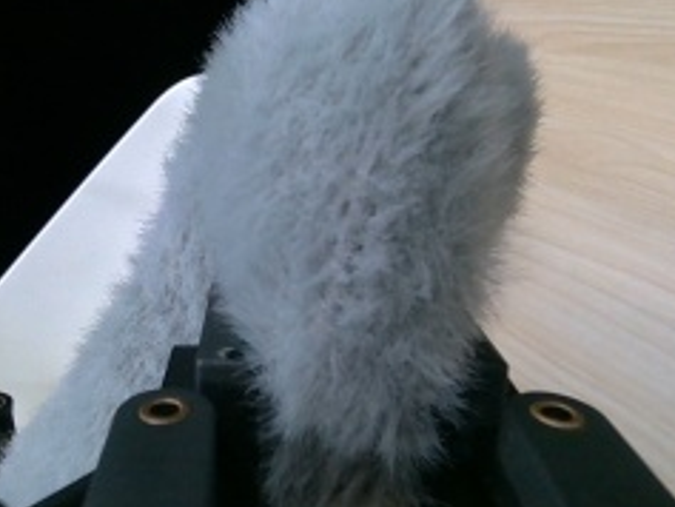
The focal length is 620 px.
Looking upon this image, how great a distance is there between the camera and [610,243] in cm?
31.1

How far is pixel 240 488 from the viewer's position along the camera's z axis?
80 millimetres

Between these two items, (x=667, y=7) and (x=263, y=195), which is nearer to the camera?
(x=263, y=195)

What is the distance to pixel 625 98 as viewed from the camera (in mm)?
353

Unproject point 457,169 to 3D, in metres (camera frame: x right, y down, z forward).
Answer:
(0.014, -0.010, 0.077)

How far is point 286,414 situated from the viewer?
77 millimetres

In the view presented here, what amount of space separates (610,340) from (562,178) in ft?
0.318

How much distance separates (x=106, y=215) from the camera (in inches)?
16.65

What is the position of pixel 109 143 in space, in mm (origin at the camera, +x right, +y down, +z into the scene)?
(-385, -185, 1010)

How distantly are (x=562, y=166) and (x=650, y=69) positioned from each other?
7.0cm

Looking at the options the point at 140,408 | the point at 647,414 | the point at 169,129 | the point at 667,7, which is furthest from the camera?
the point at 169,129

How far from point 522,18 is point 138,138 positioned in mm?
268

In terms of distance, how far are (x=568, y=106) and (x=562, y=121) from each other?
10 millimetres

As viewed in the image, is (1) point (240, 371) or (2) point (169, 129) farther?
(2) point (169, 129)

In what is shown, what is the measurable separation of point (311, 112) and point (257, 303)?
0.082 ft

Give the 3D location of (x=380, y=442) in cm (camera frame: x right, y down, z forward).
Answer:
(0.5, 2.3, 7.7)

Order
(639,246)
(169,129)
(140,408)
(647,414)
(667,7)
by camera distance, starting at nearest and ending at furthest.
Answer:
(140,408) < (647,414) < (639,246) < (667,7) < (169,129)

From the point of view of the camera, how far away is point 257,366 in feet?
0.261

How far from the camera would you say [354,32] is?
0.252 feet

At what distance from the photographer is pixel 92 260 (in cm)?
42.9

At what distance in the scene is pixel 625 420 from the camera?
26.7cm

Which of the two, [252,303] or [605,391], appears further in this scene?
[605,391]

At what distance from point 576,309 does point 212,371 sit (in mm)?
256
